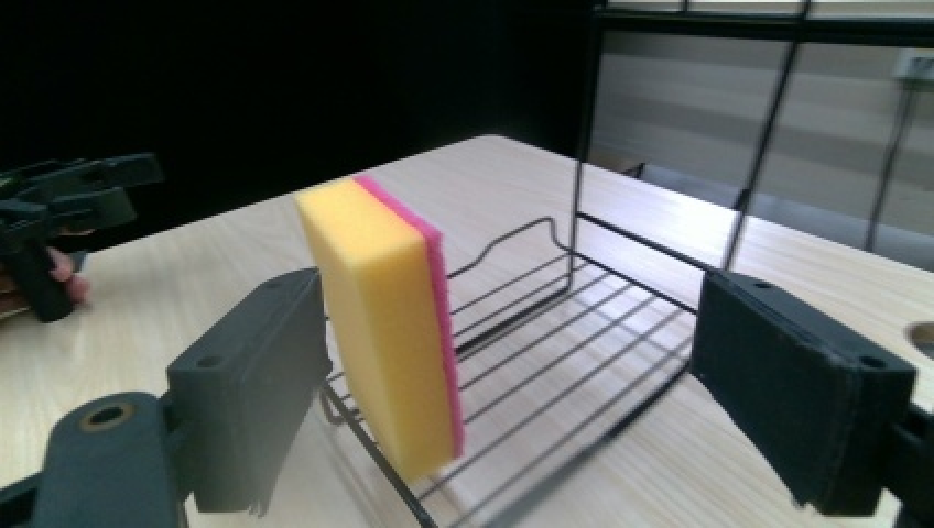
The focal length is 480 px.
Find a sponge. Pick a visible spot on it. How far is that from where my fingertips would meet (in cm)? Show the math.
Where the fingertips would meet: pixel (503, 291), depth ~ 11.2 cm
Sponge: pixel (375, 245), depth ~ 14.2 cm
Ahead = object depth - fingertip depth = 14.2 - 11.2 = 3.0 cm
Right of the fingertips ~ -3.6 cm
Down from the fingertips ~ -1.2 cm
Distance = sqrt(ahead**2 + right**2 + down**2) = sqrt(3.0**2 + (-3.6)**2 + (-1.2)**2) = 4.8 cm
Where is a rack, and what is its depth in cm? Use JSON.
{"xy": [558, 328], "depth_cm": 32.1}
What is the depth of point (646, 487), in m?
0.223
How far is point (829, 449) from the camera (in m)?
0.066
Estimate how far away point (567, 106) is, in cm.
124.3
